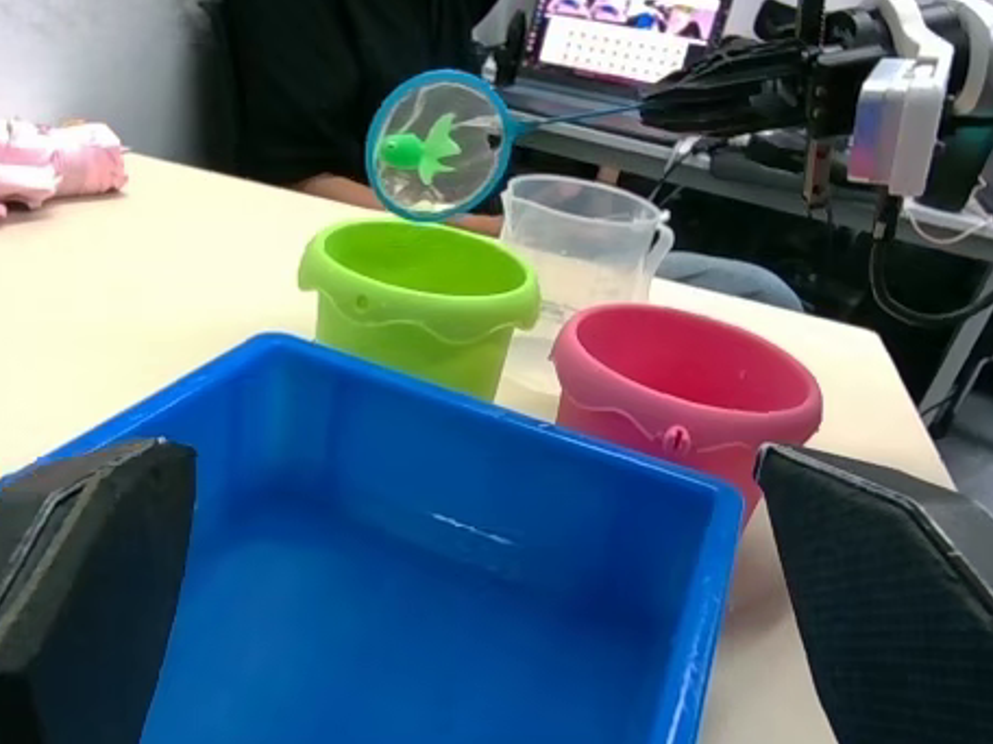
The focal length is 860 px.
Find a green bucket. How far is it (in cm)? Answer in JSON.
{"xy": [423, 301], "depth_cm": 36.6}
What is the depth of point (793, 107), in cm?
41.1
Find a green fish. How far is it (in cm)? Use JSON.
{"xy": [419, 155], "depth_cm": 49.4}
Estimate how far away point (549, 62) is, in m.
1.545
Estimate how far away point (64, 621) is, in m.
0.063
